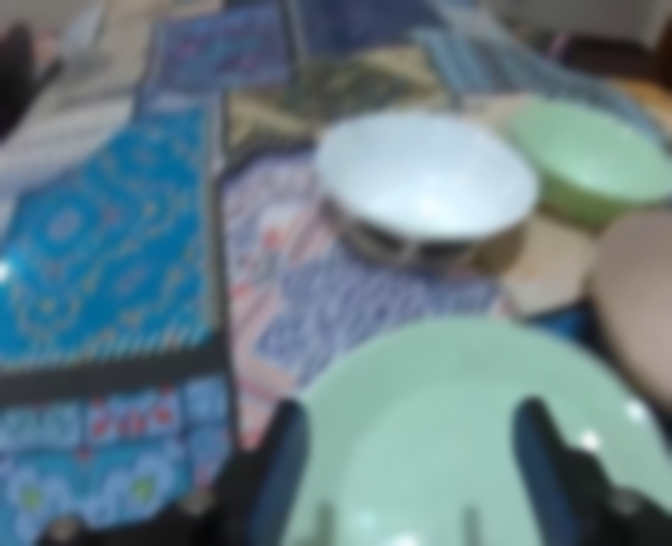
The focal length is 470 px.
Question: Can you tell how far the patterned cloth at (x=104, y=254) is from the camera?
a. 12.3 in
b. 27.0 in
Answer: a

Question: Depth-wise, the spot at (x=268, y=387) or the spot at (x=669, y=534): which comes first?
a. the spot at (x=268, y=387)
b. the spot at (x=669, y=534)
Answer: b

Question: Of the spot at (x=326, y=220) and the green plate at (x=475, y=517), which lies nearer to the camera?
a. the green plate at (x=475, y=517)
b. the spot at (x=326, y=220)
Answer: a

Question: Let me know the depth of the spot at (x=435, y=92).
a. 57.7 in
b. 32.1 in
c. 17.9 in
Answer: c

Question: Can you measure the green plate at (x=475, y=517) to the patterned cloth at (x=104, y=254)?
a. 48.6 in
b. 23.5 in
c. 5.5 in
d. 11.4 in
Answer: d

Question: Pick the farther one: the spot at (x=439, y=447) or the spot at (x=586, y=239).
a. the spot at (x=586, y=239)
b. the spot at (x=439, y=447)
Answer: a

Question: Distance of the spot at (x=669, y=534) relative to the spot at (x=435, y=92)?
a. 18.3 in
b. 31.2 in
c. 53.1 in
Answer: a

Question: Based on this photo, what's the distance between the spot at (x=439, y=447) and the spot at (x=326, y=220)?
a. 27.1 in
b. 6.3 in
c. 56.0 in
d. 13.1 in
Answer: b

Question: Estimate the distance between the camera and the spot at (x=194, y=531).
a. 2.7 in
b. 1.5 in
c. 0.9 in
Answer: a

